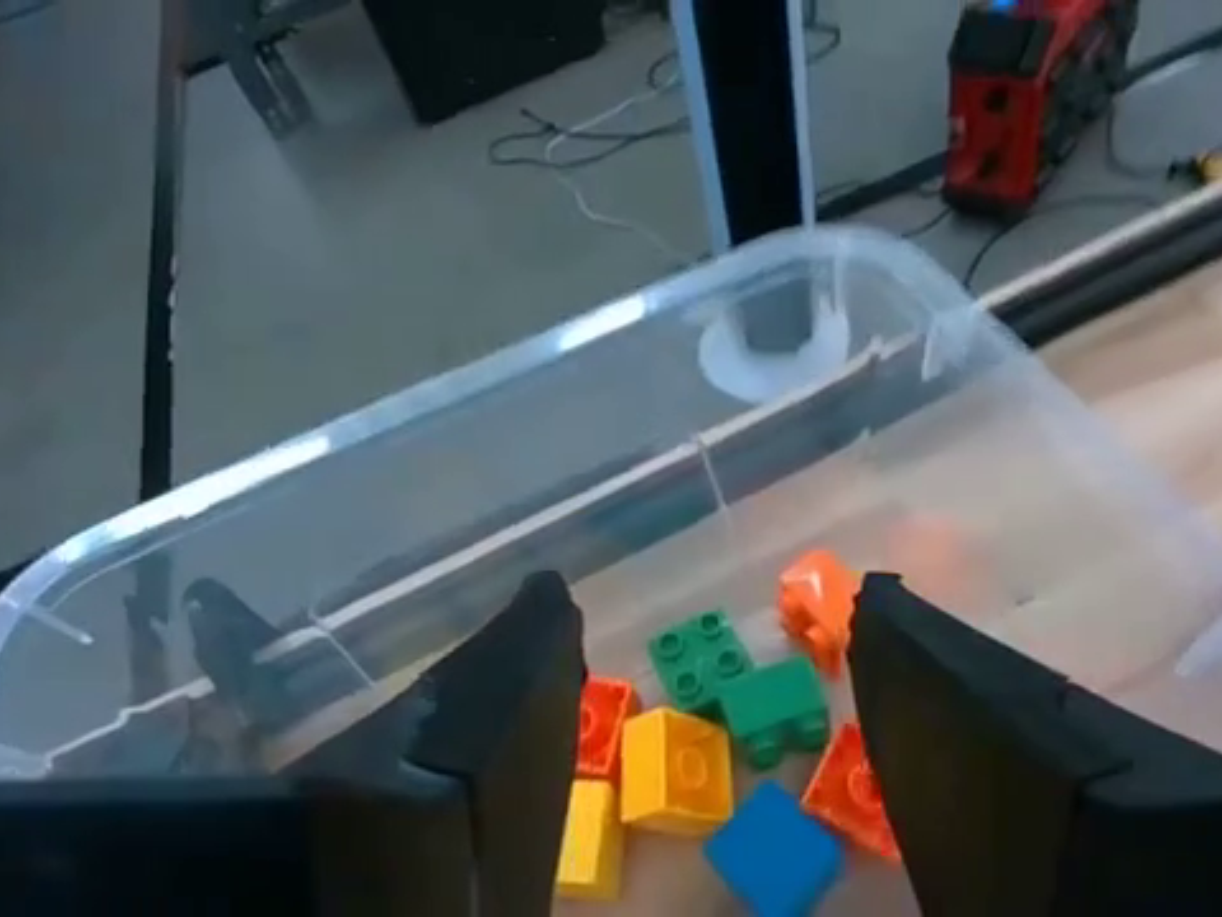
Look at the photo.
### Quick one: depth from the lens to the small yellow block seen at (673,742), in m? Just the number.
0.265

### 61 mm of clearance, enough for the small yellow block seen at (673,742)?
Yes.

